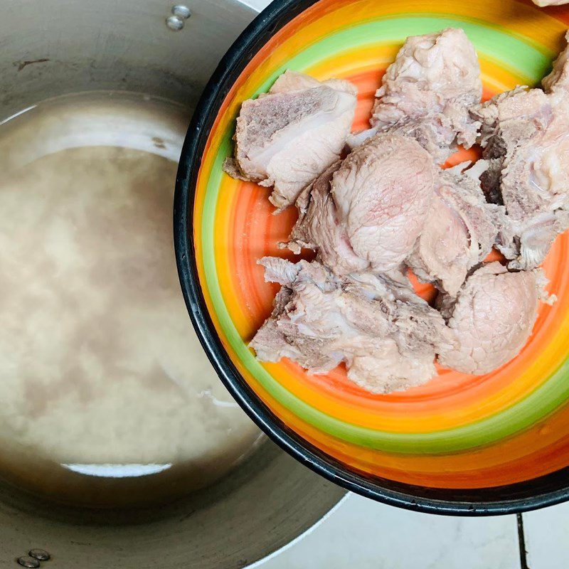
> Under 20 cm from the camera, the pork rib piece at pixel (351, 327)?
no
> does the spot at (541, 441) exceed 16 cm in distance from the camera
yes
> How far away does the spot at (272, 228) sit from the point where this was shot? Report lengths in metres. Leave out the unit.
0.341
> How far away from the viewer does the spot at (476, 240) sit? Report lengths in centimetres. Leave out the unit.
32.5
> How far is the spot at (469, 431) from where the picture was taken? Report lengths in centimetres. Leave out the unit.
33.9
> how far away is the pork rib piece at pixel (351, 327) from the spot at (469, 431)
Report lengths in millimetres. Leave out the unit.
71
